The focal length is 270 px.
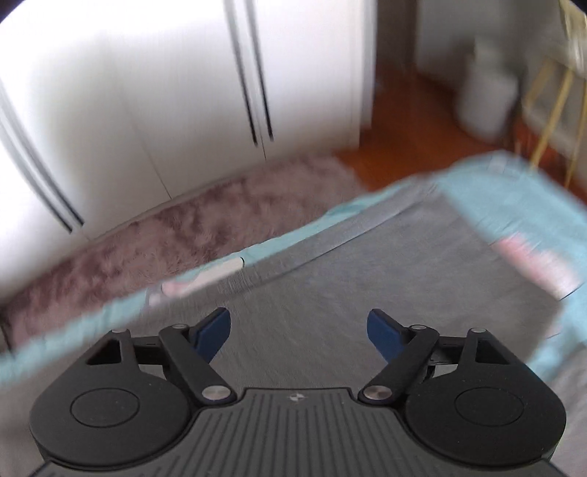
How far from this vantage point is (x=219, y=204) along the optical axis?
102.8 cm

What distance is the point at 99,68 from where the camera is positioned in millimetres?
512

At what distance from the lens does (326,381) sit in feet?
0.726

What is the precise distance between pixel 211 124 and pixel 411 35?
207.0 centimetres

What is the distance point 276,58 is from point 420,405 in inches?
40.20

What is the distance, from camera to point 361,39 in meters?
0.833

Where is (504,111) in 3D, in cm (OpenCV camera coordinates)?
(116.4, -78.0, 105.7)

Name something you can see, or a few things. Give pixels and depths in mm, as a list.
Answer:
- rug (183, 228): 977 mm
- floor (403, 128): 1281 mm

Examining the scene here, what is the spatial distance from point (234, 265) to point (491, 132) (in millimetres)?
1636

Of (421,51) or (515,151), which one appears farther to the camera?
(421,51)

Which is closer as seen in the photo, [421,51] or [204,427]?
[204,427]

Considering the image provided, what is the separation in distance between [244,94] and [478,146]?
123.5 cm

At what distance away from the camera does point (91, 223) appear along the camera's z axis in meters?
0.871

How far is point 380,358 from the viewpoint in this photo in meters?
0.228

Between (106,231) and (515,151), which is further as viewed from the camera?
(515,151)

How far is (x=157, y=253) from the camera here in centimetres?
91.9

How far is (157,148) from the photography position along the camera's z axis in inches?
32.48

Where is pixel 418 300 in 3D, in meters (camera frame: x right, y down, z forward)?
(0.123, 0.051, 0.256)
